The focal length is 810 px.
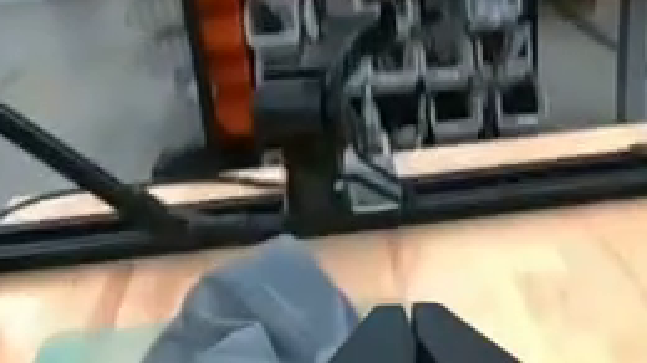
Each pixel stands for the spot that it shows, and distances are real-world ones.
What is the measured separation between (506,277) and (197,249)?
294 millimetres

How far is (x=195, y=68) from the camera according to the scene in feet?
9.65

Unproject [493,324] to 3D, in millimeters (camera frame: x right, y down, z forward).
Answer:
(127, 107, 601)

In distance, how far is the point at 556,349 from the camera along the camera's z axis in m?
0.56

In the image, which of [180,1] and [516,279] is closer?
[516,279]

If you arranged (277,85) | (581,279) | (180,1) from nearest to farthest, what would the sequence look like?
(581,279), (277,85), (180,1)

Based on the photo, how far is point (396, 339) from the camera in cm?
9.0

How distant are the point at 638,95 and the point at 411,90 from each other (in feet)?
3.04

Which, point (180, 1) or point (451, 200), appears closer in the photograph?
point (451, 200)

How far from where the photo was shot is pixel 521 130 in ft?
8.26

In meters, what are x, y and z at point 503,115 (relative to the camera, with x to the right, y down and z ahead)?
(0.556, -0.202, 2.492)

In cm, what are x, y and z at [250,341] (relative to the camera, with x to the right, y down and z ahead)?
(-3.8, 8.4, 41.7)

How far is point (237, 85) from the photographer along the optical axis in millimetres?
2945

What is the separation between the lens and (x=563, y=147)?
2.884 ft

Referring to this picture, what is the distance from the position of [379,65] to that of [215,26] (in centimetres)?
73.1

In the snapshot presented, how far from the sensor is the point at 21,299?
73.1 centimetres

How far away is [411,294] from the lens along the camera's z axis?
2.142 ft

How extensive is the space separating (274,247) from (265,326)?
0.206ft

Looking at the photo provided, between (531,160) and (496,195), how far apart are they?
0.278ft

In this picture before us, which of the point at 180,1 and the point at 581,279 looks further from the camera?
the point at 180,1

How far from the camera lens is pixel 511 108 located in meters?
2.50

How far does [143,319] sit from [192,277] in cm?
7.0

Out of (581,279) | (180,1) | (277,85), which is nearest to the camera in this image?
(581,279)
